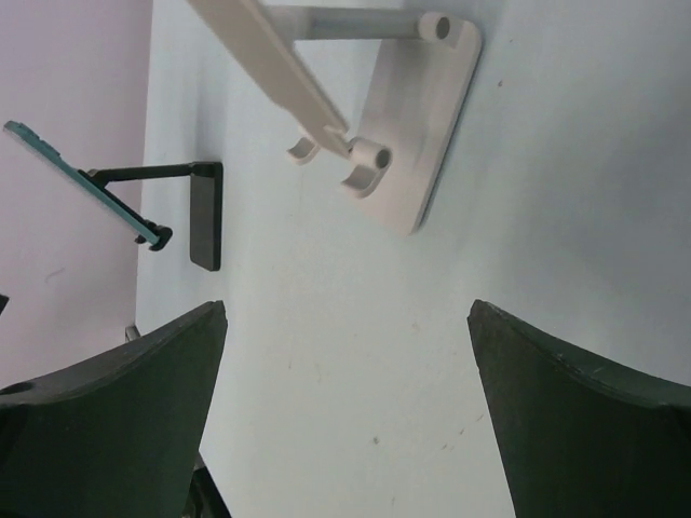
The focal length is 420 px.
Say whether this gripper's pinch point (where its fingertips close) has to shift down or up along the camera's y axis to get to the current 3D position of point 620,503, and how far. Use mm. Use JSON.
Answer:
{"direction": "down", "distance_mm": 24}

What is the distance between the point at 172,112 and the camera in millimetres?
540

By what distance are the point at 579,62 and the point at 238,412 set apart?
1.340 ft

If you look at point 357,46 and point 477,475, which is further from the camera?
point 357,46

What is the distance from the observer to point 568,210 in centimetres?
17.1

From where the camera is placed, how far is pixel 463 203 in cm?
21.0

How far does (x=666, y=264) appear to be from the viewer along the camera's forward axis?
0.146 metres

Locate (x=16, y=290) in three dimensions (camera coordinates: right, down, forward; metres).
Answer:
(-0.530, 0.045, 0.663)

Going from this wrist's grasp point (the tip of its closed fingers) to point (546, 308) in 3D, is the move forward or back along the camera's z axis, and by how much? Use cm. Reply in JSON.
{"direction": "forward", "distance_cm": 3.0}

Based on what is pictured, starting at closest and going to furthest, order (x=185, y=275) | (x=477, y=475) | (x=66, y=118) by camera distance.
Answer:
(x=477, y=475), (x=185, y=275), (x=66, y=118)

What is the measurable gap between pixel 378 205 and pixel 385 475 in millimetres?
167

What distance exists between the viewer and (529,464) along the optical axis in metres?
0.101

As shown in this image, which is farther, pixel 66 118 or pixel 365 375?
pixel 66 118

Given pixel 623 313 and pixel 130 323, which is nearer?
pixel 623 313

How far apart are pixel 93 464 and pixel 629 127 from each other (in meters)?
0.188

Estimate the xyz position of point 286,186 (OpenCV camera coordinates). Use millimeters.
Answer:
(-51, -61, 336)

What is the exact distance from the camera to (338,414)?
0.298 metres

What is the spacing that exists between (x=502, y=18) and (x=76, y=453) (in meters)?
0.218

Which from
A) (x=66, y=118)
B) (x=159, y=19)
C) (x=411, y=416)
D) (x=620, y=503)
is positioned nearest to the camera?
(x=620, y=503)

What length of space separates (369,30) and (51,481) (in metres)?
0.188

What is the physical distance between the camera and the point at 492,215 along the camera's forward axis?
198mm

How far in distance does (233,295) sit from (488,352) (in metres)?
0.333

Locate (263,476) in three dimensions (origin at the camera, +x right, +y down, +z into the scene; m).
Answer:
(-0.081, 0.200, 0.392)

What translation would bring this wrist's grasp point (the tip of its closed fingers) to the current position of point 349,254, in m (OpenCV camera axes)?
(0.001, -0.022, 0.130)

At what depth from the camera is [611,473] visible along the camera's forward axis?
2.72 inches

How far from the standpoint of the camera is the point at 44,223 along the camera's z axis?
2.126 ft

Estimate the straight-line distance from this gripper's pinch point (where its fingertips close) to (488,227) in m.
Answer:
0.090
